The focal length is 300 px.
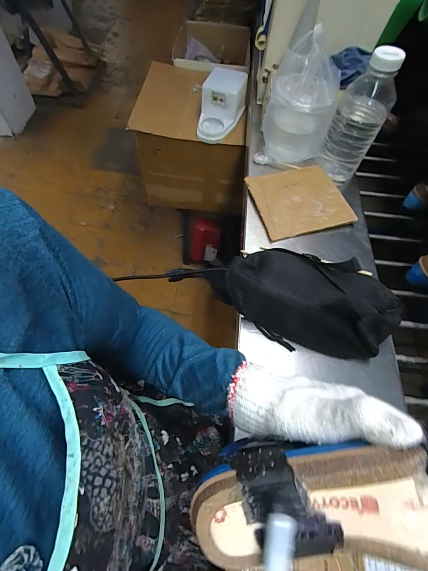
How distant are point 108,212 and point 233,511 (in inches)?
63.83

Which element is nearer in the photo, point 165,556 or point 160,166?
point 165,556

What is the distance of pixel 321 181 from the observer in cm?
61.0

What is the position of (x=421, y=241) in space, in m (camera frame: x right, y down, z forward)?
(0.444, -0.096, 0.652)

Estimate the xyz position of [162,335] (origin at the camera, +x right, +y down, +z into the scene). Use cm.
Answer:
(-5.8, 5.5, 33.5)

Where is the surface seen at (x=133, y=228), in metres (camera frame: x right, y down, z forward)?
(-0.426, -0.305, 1.560)

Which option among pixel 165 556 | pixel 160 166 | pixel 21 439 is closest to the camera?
pixel 21 439

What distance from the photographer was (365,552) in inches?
7.34

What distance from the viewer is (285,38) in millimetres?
662

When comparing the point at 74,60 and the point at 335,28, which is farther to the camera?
the point at 74,60

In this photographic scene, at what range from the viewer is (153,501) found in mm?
320

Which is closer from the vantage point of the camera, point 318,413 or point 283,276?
point 318,413

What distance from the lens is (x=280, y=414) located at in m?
0.231

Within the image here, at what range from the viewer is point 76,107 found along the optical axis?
203.6 cm

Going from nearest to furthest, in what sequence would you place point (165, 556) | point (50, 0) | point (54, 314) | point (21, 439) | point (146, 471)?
point (21, 439) → point (54, 314) → point (146, 471) → point (165, 556) → point (50, 0)

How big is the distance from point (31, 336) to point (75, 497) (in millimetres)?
92

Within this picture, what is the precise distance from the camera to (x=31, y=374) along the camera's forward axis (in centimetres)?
17.3

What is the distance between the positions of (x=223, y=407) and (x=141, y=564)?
18.8 centimetres

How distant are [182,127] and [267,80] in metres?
0.240

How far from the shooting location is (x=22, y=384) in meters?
0.170

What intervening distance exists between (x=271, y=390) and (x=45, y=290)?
18.3 centimetres

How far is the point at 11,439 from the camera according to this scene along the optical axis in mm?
158

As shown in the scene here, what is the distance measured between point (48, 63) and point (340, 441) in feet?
9.330
